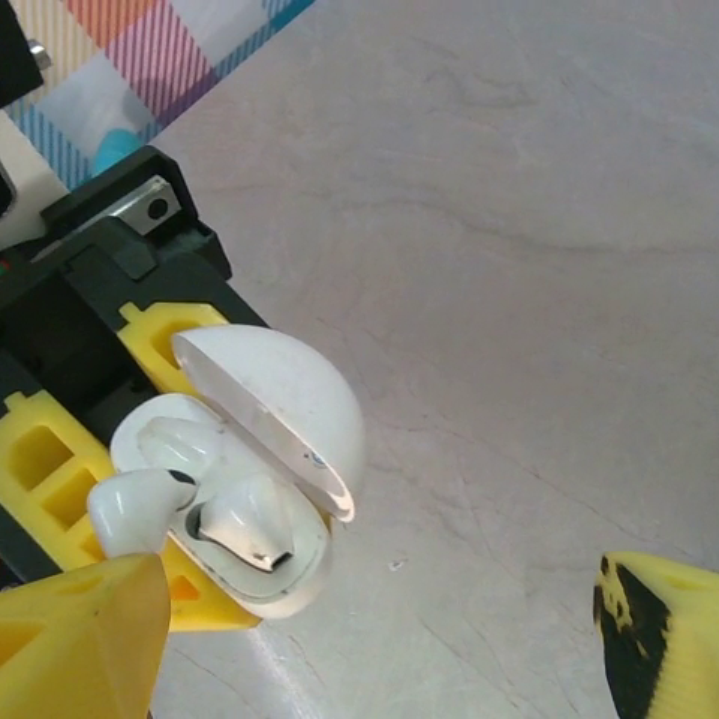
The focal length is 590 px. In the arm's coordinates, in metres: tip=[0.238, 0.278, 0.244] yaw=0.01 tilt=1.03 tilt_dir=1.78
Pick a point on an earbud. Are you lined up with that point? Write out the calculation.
Earbud: pixel (132, 505)
Going straight down, the gripper lands at: (526, 668)
Offset right in the image ≈ -0.037 m
Offset up in the image ≈ 0.011 m
Image right, in the arm's axes = (cos(yaw), sin(yaw)) = (cos(0.01), sin(0.01)) = (1.000, 0.010)
Image up, in the arm's axes = (-sin(yaw), cos(yaw)) = (-0.010, 1.000)
Move = offset right × image right + offset up × image up = -0.037 × (1.000, 0.010) + 0.011 × (-0.010, 1.000) = (-0.037, 0.011) m
New position = tip + move = (0.238, 0.278) + (-0.037, 0.011) = (0.201, 0.289) m
Distance to move = √((-0.037)² + 0.011²) = 0.039 m
Lined up (within 0.02 m)? 0.039 ≥ 0.02, so no
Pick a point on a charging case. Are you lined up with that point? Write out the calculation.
Charging case: pixel (276, 415)
Going straight down, the gripper lands at: (526, 668)
Offset right in the image ≈ -0.013 m
Offset up in the image ≈ 0.024 m
Image right, in the arm's axes = (cos(yaw), sin(yaw)) = (cos(0.01), sin(0.01)) = (1.000, 0.010)
Image up, in the arm's axes = (-sin(yaw), cos(yaw)) = (-0.010, 1.000)
Move = offset right × image right + offset up × image up = -0.013 × (1.000, 0.010) + 0.024 × (-0.010, 1.000) = (-0.013, 0.024) m
New position = tip + move = (0.238, 0.278) + (-0.013, 0.024) = (0.225, 0.302) m
Distance to move = √((-0.013)² + 0.024²) = 0.027 m
Lined up (within 0.02 m)? 0.027 ≥ 0.02, so no
